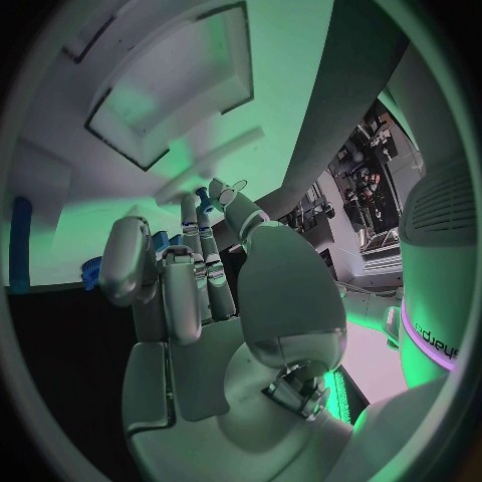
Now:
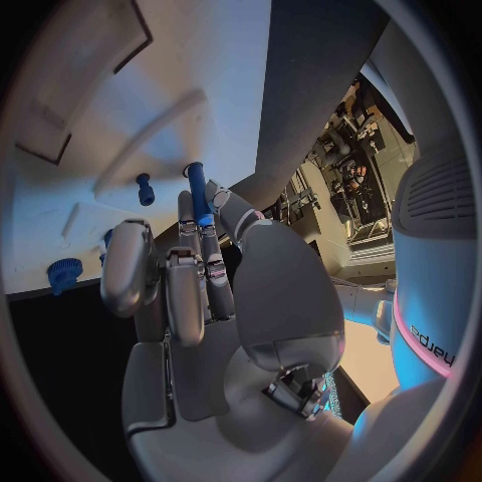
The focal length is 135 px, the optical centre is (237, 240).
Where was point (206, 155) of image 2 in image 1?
[249, 174]
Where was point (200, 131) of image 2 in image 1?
[251, 156]
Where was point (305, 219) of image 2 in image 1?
[319, 227]
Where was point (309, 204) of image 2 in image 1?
[323, 212]
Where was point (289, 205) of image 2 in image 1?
[303, 213]
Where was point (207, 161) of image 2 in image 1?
[249, 178]
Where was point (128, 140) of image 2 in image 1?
[195, 158]
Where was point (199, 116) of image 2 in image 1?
[253, 145]
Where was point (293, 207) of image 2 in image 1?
[307, 215]
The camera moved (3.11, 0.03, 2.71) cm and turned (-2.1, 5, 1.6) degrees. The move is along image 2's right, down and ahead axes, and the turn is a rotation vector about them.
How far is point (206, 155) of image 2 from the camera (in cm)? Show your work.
In image 1: (249, 174)
Lens distortion: too large to triangulate
Depth by eye: about 12.5 cm
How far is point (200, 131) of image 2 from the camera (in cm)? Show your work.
In image 1: (251, 156)
Lens distortion: too large to triangulate
Depth by eye: about 9.4 cm
